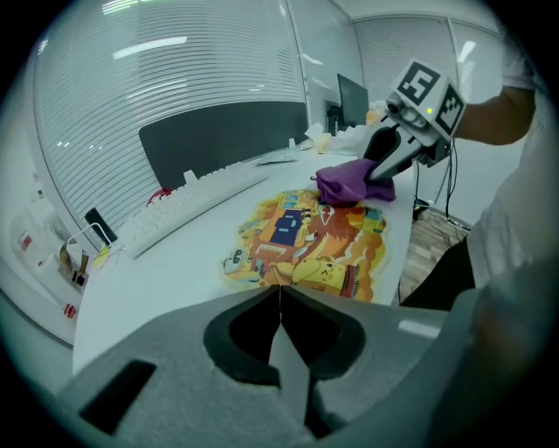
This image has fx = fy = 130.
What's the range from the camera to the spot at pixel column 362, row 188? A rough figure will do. approximately 7 inches
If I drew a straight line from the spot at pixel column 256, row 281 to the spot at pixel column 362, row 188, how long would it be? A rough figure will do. approximately 8 inches
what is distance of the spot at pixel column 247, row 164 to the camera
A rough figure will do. approximately 15 inches
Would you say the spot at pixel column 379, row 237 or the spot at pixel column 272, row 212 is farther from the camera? the spot at pixel column 272, row 212
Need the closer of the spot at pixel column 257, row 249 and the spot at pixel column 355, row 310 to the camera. the spot at pixel column 355, row 310
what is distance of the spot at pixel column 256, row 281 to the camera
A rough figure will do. approximately 5 inches
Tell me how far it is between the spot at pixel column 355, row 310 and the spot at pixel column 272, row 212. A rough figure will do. approximately 7 inches
